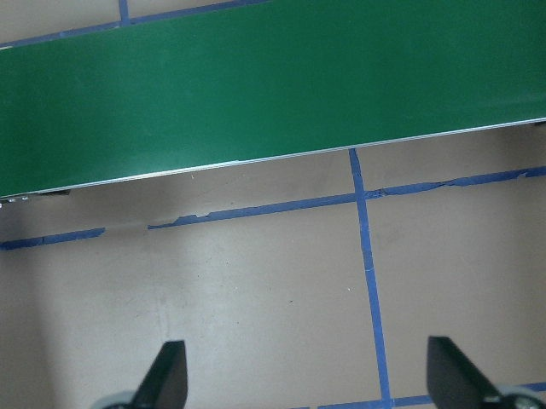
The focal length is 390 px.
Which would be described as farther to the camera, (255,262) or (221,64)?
(255,262)

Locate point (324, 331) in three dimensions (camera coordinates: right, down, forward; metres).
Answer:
(0.056, 0.147, 0.455)

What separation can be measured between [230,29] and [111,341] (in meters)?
0.379

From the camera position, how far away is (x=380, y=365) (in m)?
0.452

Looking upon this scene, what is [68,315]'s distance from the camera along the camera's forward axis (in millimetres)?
475

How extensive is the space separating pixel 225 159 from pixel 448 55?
234 mm

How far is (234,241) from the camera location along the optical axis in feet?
1.512

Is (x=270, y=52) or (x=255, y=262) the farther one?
(x=255, y=262)

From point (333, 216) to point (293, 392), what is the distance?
0.692ft

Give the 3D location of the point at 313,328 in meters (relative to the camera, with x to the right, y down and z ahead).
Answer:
(0.043, 0.144, 0.456)

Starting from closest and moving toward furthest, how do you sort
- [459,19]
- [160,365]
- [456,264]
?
[160,365]
[459,19]
[456,264]

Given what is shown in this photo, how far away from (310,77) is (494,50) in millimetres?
174

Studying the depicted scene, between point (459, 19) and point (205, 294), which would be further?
point (205, 294)

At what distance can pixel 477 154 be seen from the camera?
442mm

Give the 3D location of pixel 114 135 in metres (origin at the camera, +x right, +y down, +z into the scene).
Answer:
(-0.161, -0.068, 0.392)

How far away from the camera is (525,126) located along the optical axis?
0.438 m

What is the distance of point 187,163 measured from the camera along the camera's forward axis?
38.6cm

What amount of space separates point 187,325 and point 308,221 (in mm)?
188

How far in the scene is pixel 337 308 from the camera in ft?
1.490

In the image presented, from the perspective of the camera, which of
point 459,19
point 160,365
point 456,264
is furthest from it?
point 456,264

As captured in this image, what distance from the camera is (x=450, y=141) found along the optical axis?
0.443 metres

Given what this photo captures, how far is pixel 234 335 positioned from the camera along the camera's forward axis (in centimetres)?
46.2

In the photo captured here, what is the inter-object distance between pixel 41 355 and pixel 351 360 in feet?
1.226
